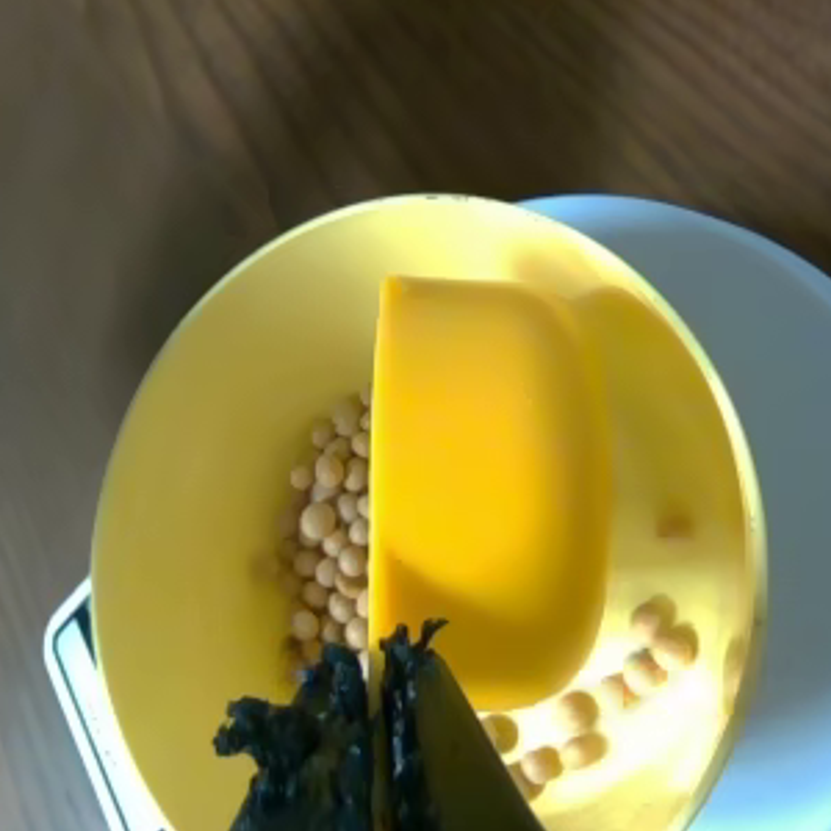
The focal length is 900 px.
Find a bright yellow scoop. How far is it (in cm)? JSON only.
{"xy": [488, 433], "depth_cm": 11.6}
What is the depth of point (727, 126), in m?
0.21
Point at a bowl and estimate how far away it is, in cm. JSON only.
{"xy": [267, 355], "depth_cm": 17.8}
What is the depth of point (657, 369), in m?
0.14
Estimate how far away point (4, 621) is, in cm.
30.0
